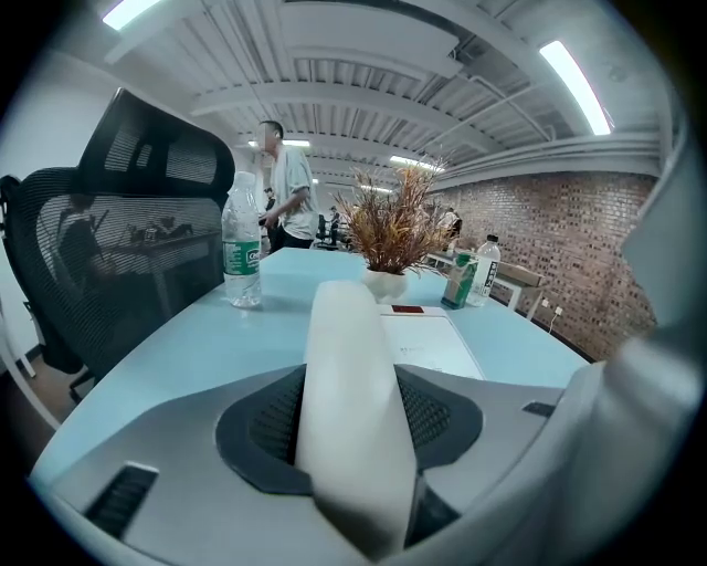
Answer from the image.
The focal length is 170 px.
Query: Which one is more distant from the lens: the white handset at [344, 332] or pixel [230, 236]?
Result: pixel [230, 236]
Query: Find the depth of pixel [238, 180].
Result: 20.4 centimetres
Query: I'd like the distance from the camera to pixel [286, 160].
Result: 94.3 centimetres
Query: What distance separates pixel [227, 178] from the camera?
Result: 31.4 centimetres
Query: What is the direct line distance between pixel [281, 324] and the white handset at [344, 332]?
Result: 15.7 centimetres
Query: What's the length of the vector from pixel [286, 160] to pixel [428, 148]?
Result: 354.6 centimetres
Query: Does the camera see pixel [301, 226] at a greater distance than pixel [281, 324]? Reply YES or NO.
Result: YES
